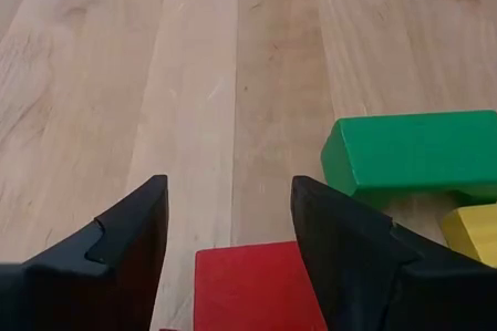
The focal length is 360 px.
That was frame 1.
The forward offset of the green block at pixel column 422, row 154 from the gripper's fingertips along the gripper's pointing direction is 21 mm.
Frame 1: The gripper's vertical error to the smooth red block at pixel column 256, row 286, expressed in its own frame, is 35 mm down.
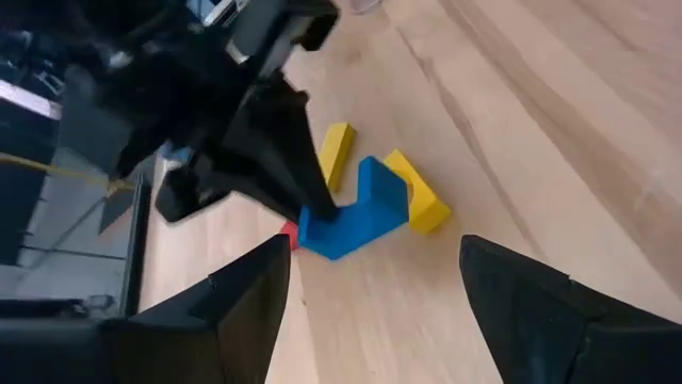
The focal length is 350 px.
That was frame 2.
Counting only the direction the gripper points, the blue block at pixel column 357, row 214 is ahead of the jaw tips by 80 mm.
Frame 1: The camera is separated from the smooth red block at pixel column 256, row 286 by 123 mm.
